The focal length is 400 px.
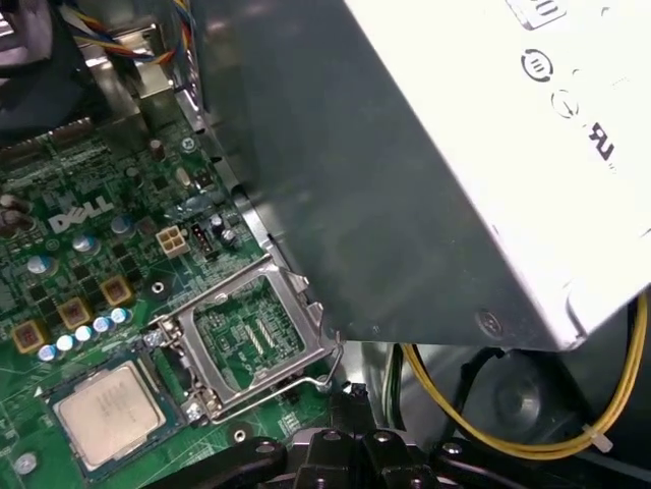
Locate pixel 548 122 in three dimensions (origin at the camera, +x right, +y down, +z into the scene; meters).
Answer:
(0.038, -0.021, 0.067)

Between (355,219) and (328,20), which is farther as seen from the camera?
(355,219)

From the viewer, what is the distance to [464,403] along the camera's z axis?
0.687 ft

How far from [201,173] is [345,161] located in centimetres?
12.4

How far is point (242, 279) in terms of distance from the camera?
18.9 centimetres

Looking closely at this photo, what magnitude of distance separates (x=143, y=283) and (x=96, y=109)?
76 millimetres

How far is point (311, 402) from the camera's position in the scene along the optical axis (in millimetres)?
185

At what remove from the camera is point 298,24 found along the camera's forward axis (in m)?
0.080

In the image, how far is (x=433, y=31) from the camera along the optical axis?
2.60 inches

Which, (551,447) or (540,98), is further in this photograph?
(551,447)

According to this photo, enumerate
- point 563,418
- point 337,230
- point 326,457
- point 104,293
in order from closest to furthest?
point 326,457, point 337,230, point 104,293, point 563,418

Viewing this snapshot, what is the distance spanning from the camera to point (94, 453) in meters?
0.159

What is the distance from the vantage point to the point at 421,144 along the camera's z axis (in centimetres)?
6.5

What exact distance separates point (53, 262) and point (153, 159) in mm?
63

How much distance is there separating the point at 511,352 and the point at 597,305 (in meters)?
0.179

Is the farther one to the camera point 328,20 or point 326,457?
point 326,457

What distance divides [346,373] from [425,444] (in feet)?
0.179

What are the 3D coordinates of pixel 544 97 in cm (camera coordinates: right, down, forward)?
(3.7, -2.6, 6.8)

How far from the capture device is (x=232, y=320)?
0.186 meters

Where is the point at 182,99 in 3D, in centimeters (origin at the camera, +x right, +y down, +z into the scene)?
(-7.4, -7.8, 20.7)

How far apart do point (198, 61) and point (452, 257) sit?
13.9 centimetres

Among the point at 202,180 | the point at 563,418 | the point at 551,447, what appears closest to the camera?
the point at 551,447

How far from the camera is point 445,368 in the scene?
0.701ft
